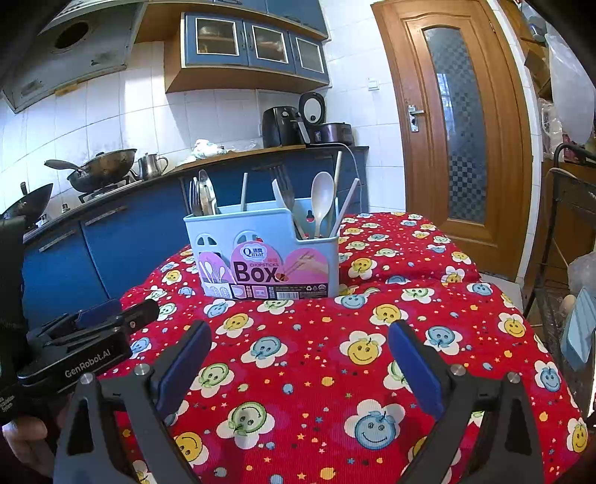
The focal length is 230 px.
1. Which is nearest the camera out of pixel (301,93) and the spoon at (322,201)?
The spoon at (322,201)
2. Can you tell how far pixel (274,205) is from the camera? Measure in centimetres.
Roughly 29.2 centimetres
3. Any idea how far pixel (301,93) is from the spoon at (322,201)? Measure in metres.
Roughly 1.757 metres
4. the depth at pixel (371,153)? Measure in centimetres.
Roughly 140.7 centimetres
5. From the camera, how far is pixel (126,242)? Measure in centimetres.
Roughly 56.8 centimetres
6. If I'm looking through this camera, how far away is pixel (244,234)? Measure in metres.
Roughly 0.247 metres
